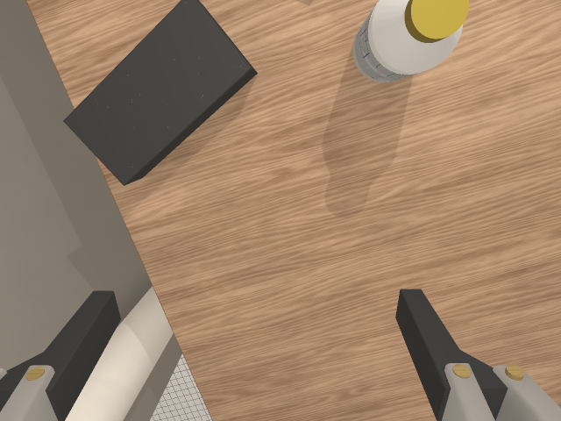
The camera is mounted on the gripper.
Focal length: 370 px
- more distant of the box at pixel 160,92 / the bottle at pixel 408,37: the box
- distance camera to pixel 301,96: 0.335 m
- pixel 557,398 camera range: 0.402 m
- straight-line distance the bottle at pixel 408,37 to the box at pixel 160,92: 0.191 m
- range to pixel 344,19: 0.317 m
